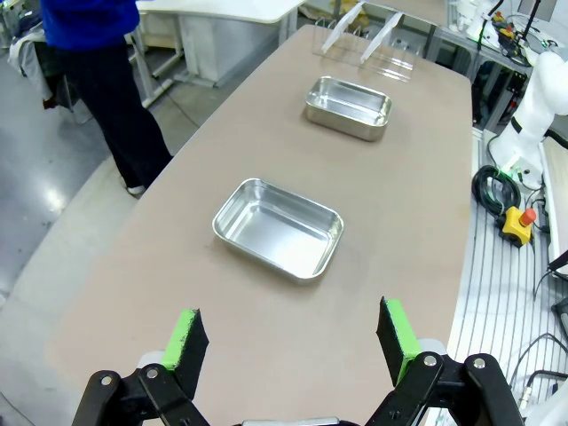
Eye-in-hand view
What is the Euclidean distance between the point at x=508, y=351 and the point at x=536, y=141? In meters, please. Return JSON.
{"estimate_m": 0.58}
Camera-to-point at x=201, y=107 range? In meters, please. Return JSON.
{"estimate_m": 2.06}
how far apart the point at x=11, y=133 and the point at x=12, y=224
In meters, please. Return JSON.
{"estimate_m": 1.02}
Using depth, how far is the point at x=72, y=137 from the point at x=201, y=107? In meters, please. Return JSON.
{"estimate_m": 0.97}
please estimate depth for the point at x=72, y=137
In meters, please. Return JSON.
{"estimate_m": 1.90}
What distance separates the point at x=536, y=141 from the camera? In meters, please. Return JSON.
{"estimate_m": 0.71}
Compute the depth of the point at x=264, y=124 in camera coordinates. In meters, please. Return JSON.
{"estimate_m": 0.69}
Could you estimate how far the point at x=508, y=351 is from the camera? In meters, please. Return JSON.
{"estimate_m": 0.56}
